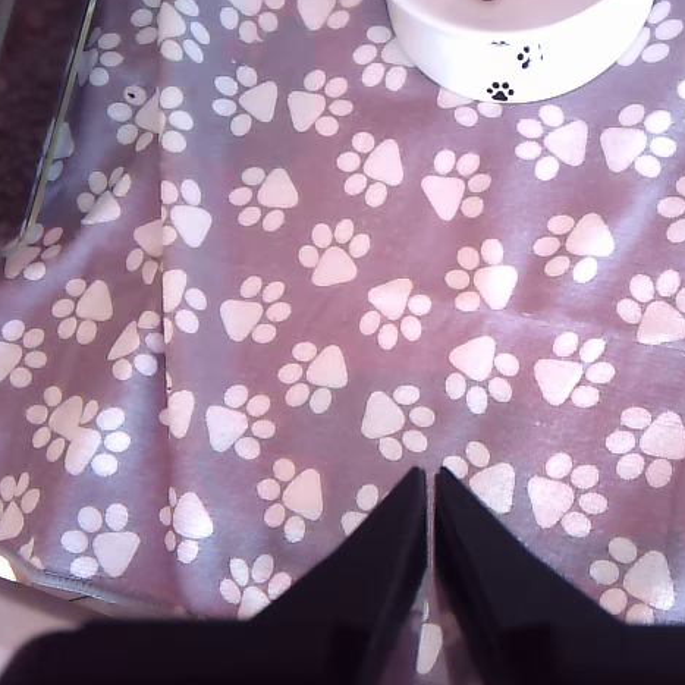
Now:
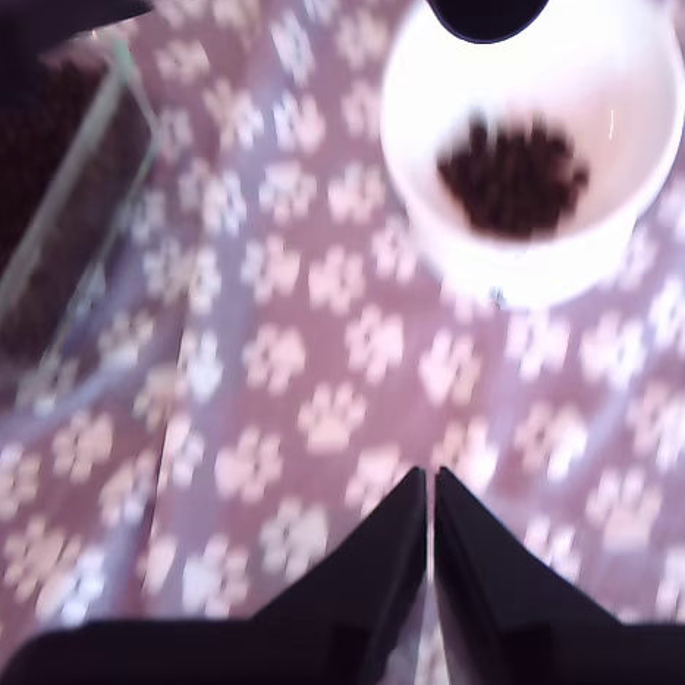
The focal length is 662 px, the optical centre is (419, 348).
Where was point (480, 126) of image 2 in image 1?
out of view
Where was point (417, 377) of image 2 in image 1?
[422, 196]
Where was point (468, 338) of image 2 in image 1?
[474, 144]
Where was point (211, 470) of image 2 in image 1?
[218, 319]
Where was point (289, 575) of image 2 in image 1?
[314, 409]
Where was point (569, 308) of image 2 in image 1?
[587, 94]
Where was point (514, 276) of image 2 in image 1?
[521, 63]
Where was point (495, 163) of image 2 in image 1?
out of view
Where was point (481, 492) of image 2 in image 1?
[503, 309]
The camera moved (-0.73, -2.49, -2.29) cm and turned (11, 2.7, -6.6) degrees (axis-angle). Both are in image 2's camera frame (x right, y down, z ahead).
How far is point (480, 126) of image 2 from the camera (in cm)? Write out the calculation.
In image 1: out of view, so can't triangulate
Depth by eye ≈ 32.3 cm
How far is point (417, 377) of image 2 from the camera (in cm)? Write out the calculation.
In image 1: (422, 196)
Lens distortion: small
Without the rotation = (422, 196) rotated by (-11, -2.7, 6.6) degrees = (401, 325)
Shift in y = 325 - 377 = -52 px
Pixels from centre = 325 - 348 = -23 px
Depth = (focal length × move down - pixels from centre × move ahead) / shift = (662 × (-2.49) - (-23) × (-2.29)) / (-52) = (-1648.38 - 52.67) / (-52) = -1701.05 / (-52) = 32.7 cm
